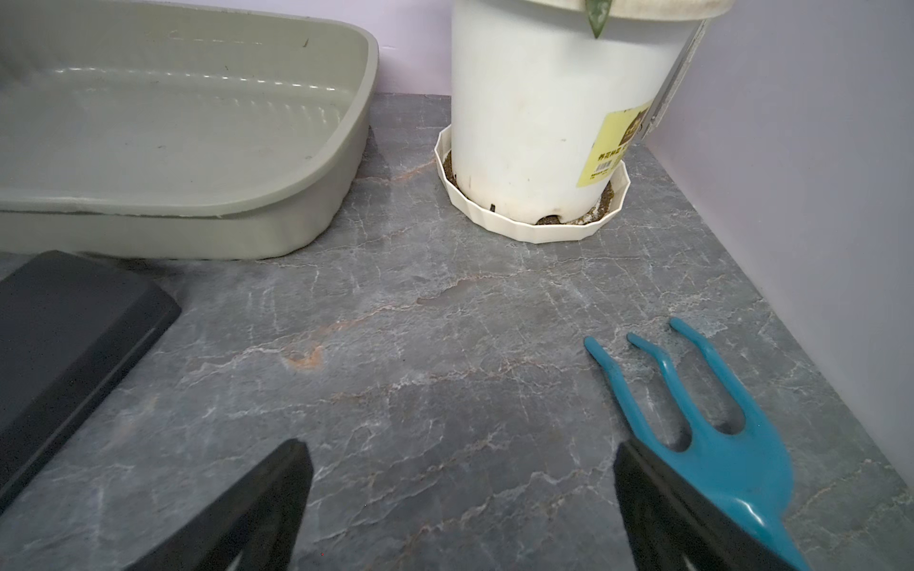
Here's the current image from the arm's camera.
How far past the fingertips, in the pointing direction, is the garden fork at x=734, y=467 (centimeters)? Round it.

4 centimeters

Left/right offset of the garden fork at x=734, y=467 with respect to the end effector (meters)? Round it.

0.13 meters right

